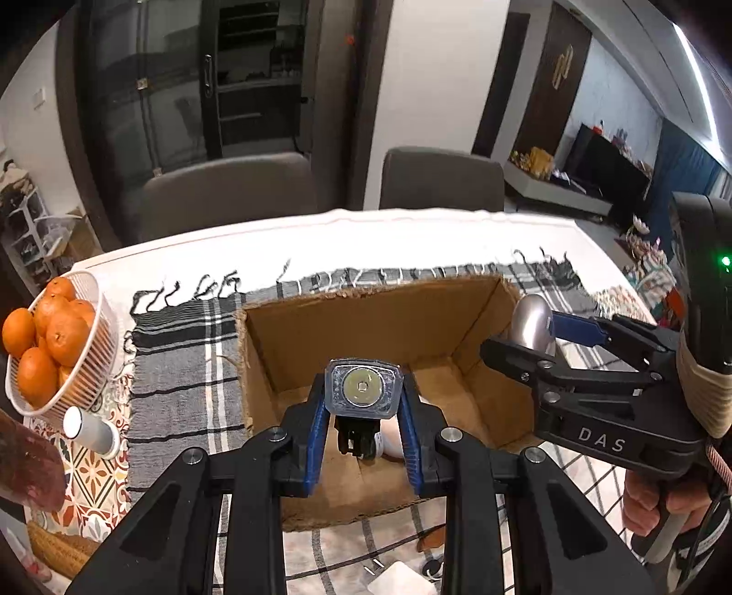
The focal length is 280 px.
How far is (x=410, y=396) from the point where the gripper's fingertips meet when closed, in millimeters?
36

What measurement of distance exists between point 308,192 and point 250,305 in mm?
395

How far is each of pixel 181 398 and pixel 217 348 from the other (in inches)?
3.17

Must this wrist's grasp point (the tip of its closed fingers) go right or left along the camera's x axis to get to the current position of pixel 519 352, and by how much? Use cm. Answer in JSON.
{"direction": "right", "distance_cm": 8.2}

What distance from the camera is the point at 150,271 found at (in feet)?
1.28

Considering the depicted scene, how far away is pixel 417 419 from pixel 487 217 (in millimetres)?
651

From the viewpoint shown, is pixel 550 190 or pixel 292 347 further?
pixel 550 190

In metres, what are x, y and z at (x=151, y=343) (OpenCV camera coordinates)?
(-0.292, 0.044, 0.309)

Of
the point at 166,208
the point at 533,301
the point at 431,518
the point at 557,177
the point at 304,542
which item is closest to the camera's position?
the point at 533,301

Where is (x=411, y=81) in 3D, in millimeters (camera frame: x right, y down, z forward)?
(222, -1050, 958)

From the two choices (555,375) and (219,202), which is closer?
(555,375)

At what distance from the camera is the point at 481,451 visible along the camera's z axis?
0.221ft

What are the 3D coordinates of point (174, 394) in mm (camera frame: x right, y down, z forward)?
(-226, 100, 273)

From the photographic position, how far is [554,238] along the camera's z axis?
2.035 ft

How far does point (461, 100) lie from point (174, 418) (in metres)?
1.61

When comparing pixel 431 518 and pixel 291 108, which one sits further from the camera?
pixel 291 108

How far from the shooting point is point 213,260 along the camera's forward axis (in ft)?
1.38

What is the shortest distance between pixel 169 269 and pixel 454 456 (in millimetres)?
498

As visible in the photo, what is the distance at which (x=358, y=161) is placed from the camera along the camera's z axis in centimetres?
125.6

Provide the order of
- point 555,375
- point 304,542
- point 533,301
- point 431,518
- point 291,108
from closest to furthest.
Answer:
1. point 555,375
2. point 533,301
3. point 304,542
4. point 431,518
5. point 291,108

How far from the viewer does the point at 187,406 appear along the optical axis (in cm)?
26.9

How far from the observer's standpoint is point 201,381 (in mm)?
292

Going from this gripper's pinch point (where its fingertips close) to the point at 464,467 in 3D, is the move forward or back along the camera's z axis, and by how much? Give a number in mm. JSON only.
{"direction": "back", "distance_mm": 68}

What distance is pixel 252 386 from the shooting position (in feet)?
0.54

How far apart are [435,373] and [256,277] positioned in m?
0.29

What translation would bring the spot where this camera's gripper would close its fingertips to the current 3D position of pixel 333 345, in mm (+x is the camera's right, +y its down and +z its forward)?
(-26, -5, 115)

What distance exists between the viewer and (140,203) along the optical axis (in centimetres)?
39.8
